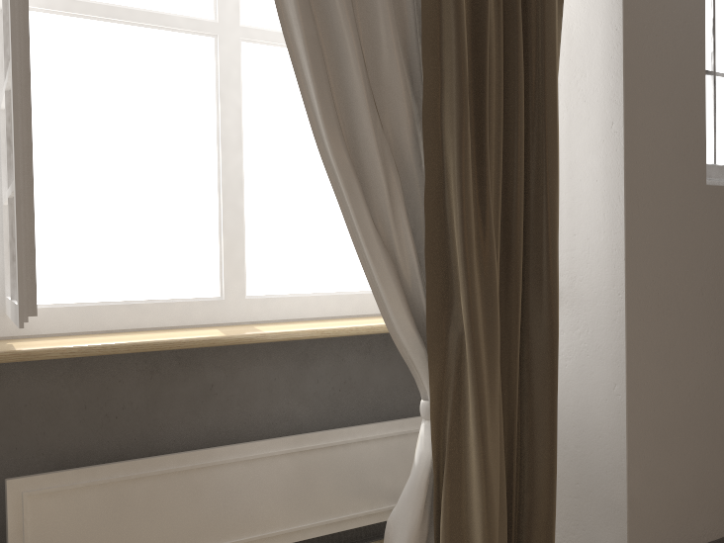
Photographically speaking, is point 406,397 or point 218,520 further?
point 406,397

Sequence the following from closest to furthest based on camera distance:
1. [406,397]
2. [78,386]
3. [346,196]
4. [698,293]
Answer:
[346,196] < [78,386] < [698,293] < [406,397]

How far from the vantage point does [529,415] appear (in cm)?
254

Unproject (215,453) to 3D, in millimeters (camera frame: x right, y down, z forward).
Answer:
(-454, 564, 2727)

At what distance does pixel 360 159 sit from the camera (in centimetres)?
232

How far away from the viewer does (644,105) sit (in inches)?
105

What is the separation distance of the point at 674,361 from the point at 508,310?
625 mm

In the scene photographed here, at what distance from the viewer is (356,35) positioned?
2.25m

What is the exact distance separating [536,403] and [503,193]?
2.02 feet

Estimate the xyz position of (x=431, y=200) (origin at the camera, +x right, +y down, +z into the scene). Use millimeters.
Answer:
(187, -190, 2346)

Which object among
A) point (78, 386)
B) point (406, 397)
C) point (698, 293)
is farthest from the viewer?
point (406, 397)

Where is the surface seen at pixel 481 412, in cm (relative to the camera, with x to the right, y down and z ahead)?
(31, 37, 229)

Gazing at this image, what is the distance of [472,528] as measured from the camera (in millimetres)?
2356

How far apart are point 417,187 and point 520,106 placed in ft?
1.31

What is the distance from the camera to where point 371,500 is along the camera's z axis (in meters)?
3.06

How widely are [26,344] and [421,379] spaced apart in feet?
3.57

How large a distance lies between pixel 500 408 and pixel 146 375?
42.7 inches

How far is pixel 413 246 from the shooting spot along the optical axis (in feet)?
7.74

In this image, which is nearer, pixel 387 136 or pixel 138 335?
pixel 387 136

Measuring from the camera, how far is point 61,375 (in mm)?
2576

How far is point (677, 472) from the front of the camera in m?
2.76

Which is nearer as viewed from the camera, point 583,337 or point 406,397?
point 583,337

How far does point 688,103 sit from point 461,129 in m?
0.94
